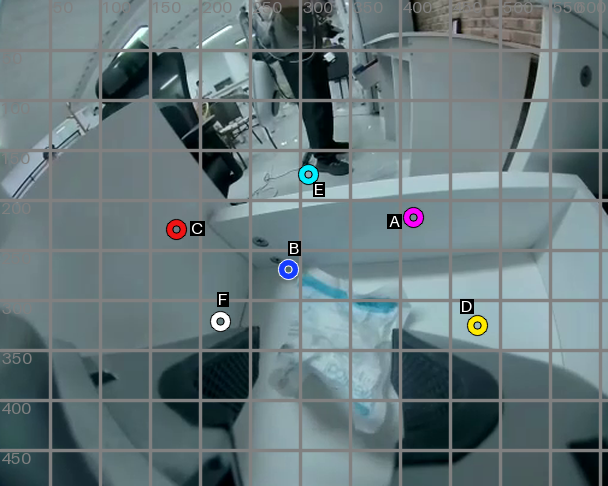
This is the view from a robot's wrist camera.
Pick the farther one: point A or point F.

My answer is point F.

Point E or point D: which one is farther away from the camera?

Point E, by depth.

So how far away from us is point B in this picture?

Depth: 18.1 centimeters.

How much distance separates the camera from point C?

Approximately 12.0 centimeters.

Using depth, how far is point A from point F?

Best guess: 17.8 centimeters.

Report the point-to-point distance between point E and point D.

It's about 134.9 centimeters.

